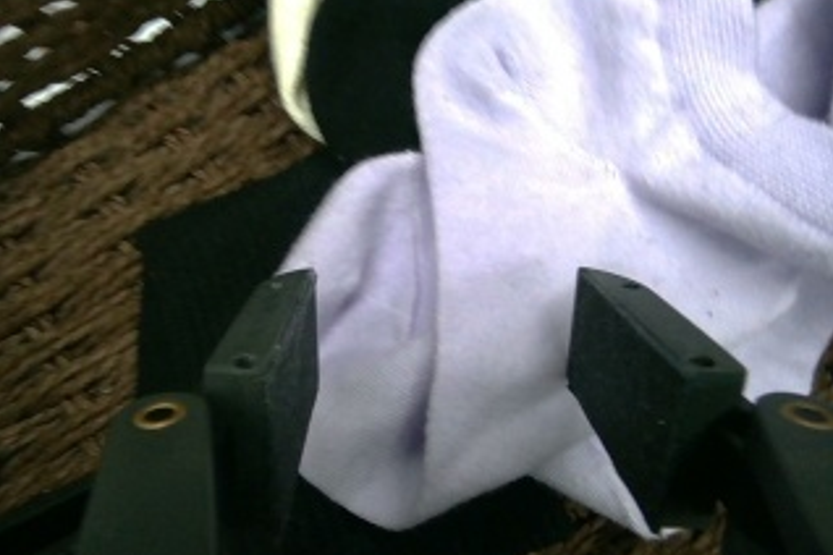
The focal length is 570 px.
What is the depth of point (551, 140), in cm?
12.4
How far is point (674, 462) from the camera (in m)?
0.07
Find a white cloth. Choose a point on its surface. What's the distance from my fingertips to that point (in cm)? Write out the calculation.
Where the fingertips would meet: at (437, 312), depth ~ 11.2 cm
White cloth: at (622, 158), depth ~ 12.1 cm
Forward = object depth - fingertip depth = 12.1 - 11.2 = 0.9 cm
Right of the fingertips ~ 4.0 cm
Down from the fingertips ~ -3.2 cm
Total distance = sqrt(forward**2 + right**2 + down**2) = sqrt(0.9**2 + 4.0**2 + (-3.2)**2) = 5.2 cm
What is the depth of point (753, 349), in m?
0.13
